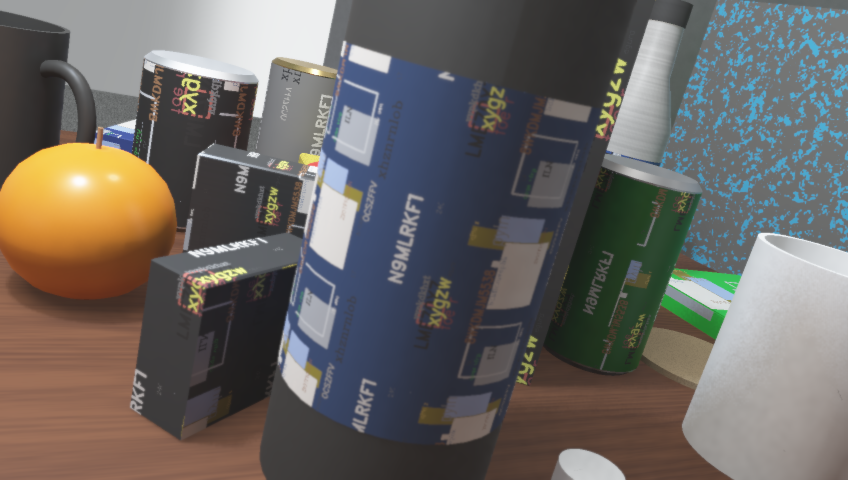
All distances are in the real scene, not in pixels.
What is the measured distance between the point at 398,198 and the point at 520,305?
0.055 metres

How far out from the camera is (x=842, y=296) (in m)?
0.300

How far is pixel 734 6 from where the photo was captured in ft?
3.027

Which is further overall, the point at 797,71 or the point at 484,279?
the point at 797,71

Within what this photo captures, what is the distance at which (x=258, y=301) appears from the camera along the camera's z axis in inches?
10.59

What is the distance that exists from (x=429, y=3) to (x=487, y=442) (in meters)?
0.147

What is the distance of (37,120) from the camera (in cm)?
41.7

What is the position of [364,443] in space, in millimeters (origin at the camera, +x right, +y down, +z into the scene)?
(-19, 65, 222)

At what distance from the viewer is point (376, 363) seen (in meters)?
0.215

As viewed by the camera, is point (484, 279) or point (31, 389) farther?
point (31, 389)

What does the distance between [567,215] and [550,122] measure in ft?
0.132

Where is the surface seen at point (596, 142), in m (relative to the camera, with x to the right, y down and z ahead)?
(0.084, -0.047, 0.336)

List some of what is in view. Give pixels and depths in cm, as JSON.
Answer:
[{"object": "mug", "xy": [37, 90], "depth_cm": 41.0}]

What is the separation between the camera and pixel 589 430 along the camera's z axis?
344mm

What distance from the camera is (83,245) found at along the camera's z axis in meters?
0.307

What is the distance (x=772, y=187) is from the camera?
855 millimetres

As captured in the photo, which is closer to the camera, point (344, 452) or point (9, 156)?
point (344, 452)

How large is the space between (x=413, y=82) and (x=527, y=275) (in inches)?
2.76
